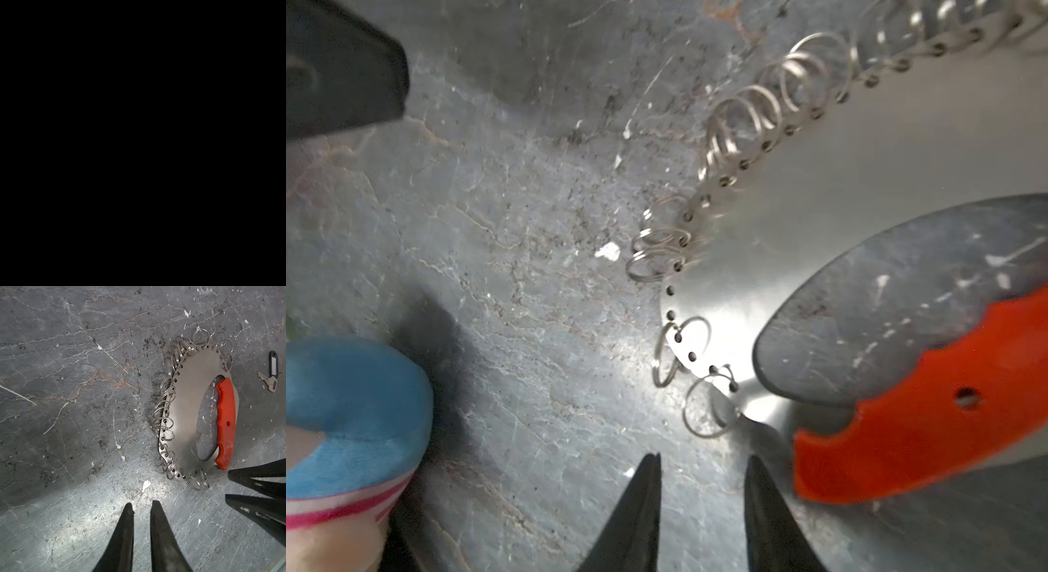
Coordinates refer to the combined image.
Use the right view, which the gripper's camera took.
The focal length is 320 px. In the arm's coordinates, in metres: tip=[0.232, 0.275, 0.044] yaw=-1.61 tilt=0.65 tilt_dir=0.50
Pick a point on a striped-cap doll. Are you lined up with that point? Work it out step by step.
Striped-cap doll: pixel (339, 420)
Where the gripper would land if lowered vertically: (728, 432)
Error right in the image ≈ -0.152 m
Error up in the image ≈ 0.003 m
Image right, in the arm's axes = (cos(yaw), sin(yaw)) = (cos(-1.61), sin(-1.61)) = (-0.039, -0.999)
Image up, in the arm's axes = (-sin(yaw), cos(yaw)) = (0.999, -0.039)
Move = error right × image right + error up × image up = -0.152 × (-0.039, -0.999) + 0.003 × (0.999, -0.039) = (0.009, 0.152) m
Target = tip + move = (0.232, 0.275) + (0.009, 0.152) = (0.241, 0.427) m
Length of the move = √(0.009² + 0.152²) = 0.152 m
Lined up (within 0.02 m)? 0.152 ≥ 0.02, so no
